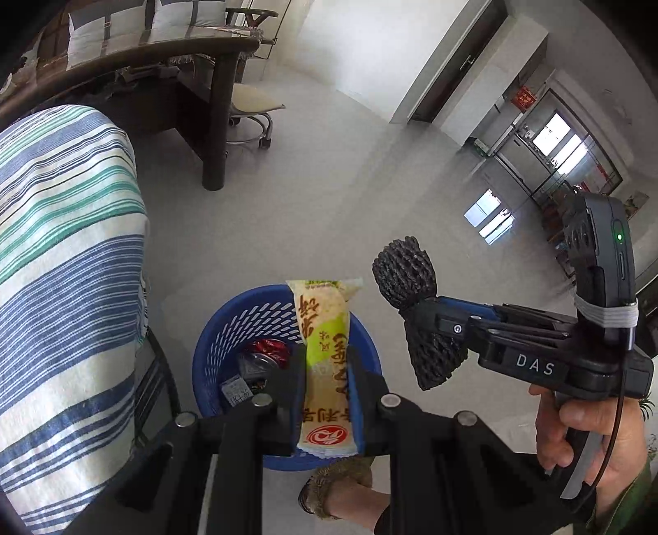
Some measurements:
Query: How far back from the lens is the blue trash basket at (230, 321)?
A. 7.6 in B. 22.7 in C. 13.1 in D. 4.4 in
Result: C.
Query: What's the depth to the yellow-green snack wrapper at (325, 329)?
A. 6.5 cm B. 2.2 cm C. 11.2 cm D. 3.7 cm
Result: C.
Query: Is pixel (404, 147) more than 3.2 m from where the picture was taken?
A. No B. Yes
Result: A.
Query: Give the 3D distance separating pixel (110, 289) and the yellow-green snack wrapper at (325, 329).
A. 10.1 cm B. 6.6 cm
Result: A.
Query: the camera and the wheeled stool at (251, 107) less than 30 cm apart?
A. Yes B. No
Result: B.
